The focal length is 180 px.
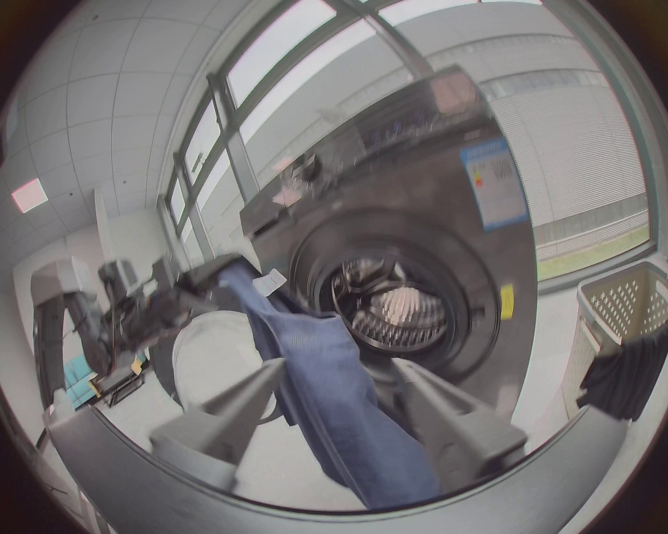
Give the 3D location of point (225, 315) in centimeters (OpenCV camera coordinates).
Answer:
(-25.6, 11.3, 37.5)

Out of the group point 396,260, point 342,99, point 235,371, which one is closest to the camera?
point 396,260

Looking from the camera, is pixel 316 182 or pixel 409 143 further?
pixel 316 182

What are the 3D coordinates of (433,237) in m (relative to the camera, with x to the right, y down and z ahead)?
(0.144, -0.044, 0.246)

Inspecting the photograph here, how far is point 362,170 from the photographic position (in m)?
0.25

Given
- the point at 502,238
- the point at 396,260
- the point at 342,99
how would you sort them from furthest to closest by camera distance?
the point at 342,99, the point at 396,260, the point at 502,238

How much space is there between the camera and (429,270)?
0.27 m

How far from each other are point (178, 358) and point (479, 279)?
627mm

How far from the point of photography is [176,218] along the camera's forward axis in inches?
110.23

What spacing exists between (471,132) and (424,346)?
0.43 metres

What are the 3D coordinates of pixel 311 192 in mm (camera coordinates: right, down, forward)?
(-44, -134, 311)

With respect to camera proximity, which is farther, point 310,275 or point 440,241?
point 310,275

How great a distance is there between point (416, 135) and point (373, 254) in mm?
193

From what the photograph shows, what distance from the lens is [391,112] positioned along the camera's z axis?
20.0 centimetres

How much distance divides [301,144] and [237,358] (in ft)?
4.28

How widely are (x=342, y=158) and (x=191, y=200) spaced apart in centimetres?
302.3

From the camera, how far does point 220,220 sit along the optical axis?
6.341 feet

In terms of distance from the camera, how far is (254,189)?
140.3 centimetres

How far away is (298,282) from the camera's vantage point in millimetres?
446

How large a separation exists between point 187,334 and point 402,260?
48.1cm

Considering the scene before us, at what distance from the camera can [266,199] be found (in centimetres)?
38.4

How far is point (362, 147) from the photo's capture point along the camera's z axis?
23.6cm

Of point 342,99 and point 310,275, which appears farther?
point 342,99
